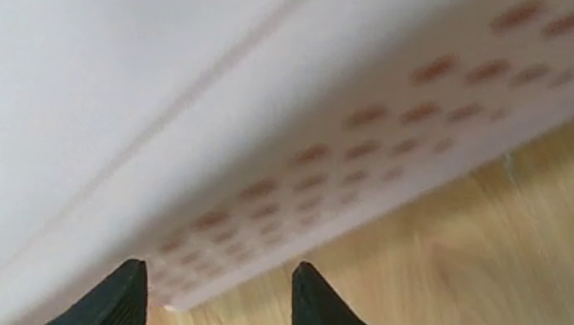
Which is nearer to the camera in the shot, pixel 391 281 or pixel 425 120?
pixel 425 120

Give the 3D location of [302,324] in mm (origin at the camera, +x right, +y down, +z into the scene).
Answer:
(2, 26, 115)

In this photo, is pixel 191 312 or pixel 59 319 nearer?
pixel 59 319

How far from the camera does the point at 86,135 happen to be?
0.138m

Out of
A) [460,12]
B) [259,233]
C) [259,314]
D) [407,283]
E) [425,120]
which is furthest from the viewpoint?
[259,314]

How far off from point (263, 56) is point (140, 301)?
0.056m

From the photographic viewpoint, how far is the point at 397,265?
19.4cm

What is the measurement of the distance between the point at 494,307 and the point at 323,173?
0.219ft

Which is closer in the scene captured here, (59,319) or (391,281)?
(59,319)

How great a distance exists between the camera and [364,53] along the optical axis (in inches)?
3.84

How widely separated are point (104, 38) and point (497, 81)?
2.78 inches

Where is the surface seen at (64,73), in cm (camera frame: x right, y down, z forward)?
(-4.5, -1.8, 14.0)

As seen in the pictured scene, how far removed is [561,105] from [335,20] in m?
0.070

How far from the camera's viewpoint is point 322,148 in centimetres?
12.4

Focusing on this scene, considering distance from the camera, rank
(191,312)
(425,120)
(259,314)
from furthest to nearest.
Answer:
(191,312), (259,314), (425,120)

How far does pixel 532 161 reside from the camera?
0.165 meters

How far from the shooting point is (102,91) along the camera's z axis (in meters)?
0.132

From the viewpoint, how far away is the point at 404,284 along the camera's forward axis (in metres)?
0.193

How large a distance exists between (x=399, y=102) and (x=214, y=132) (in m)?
0.030

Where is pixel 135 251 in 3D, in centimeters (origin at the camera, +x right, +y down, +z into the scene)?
(-3.2, 1.9, 14.5)

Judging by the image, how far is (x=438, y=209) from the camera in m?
0.183

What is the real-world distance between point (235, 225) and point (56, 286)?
4.3 cm

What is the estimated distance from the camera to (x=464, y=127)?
141 millimetres
